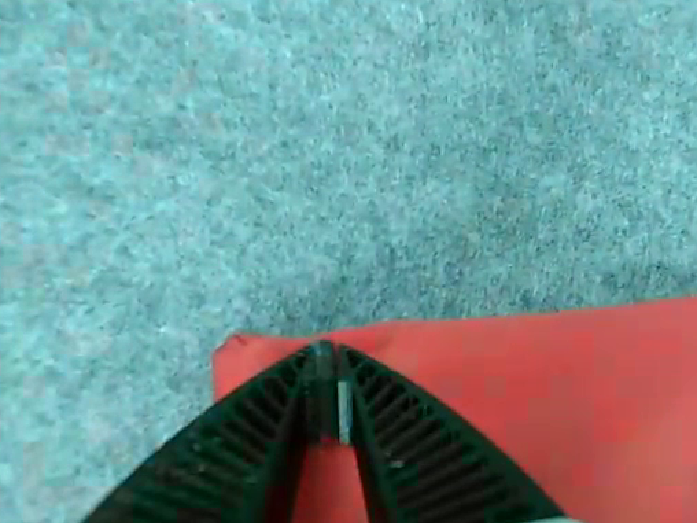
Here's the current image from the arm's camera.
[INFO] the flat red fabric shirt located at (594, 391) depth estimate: 14.3 centimetres
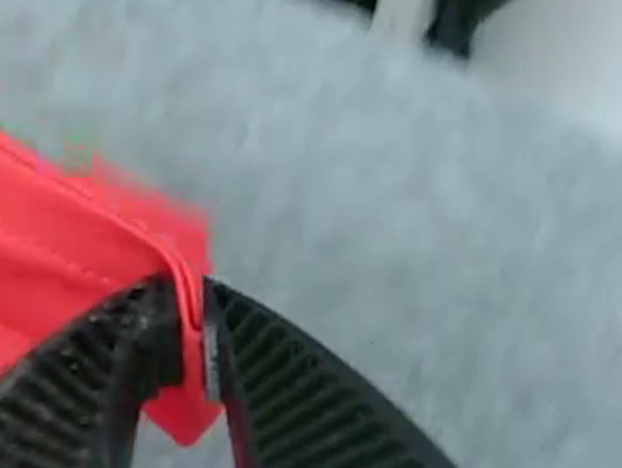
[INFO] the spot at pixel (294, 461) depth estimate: 9.2 centimetres
